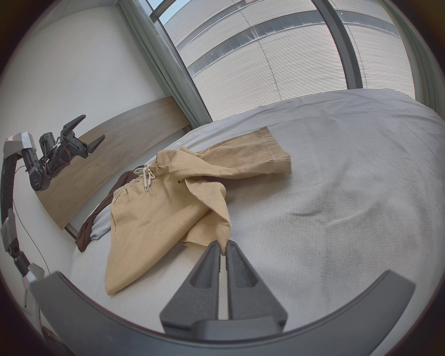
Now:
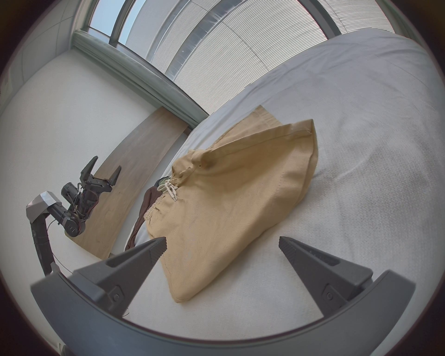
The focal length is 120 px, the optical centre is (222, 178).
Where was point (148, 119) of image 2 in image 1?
[153, 103]
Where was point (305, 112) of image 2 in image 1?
[309, 147]
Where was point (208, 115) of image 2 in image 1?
[211, 121]
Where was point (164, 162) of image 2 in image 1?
[153, 150]
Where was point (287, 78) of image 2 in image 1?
[299, 112]
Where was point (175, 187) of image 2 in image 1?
[153, 176]
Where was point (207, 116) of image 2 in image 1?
[211, 121]
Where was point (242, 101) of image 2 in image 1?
[248, 118]
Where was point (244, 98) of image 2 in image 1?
[251, 117]
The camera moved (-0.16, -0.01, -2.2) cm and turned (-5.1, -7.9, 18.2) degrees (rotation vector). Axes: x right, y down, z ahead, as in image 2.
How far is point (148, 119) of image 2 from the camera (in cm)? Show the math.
In image 1: (153, 103)
Lens distortion: too large to triangulate
Depth by eye ≈ 102.7 cm
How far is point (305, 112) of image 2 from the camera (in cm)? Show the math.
In image 1: (309, 147)
Lens distortion: too large to triangulate
Depth by eye ≈ 16.3 cm
